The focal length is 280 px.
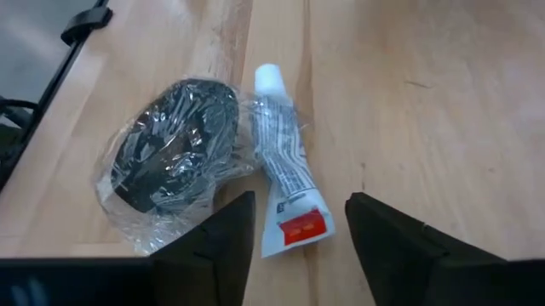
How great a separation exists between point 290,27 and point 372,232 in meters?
0.171

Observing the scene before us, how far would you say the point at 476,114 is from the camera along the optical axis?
0.128 meters

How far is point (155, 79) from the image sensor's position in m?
0.218

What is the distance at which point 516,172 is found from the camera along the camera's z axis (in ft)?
0.358

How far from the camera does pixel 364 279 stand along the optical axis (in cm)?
11.0

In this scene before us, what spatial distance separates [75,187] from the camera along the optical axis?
6.99 inches

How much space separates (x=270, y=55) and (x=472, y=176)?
0.141 metres

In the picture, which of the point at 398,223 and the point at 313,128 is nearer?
the point at 398,223

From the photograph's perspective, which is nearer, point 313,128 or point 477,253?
point 477,253

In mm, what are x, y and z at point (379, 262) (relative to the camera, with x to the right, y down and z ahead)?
(31, 31, 81)

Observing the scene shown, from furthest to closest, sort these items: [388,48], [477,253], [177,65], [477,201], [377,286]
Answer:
[177,65]
[388,48]
[477,201]
[377,286]
[477,253]

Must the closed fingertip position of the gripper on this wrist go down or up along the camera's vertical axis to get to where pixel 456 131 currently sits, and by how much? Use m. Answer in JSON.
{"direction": "up", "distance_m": 0.030}

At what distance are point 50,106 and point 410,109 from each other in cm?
28.0

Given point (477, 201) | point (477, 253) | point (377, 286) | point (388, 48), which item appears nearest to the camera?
point (477, 253)

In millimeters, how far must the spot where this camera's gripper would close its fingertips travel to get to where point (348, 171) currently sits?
35

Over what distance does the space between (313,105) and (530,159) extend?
3.88 inches

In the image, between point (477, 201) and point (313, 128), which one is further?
point (313, 128)

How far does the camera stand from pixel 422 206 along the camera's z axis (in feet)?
0.372

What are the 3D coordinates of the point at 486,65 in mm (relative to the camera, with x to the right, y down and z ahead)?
(108, -46, 140)

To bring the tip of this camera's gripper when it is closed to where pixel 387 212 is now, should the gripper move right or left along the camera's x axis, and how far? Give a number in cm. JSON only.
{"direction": "right", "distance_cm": 2.4}

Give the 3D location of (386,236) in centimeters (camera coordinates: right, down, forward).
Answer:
(3.1, 2.3, 7.7)

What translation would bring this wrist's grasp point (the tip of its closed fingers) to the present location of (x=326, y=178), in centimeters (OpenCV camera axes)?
(1.4, -0.7, 2.4)

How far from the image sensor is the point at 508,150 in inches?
4.53

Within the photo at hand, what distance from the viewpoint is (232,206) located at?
0.295ft

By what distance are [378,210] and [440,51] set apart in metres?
0.118

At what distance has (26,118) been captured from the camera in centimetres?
22.3

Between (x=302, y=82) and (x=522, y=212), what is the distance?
0.121 metres
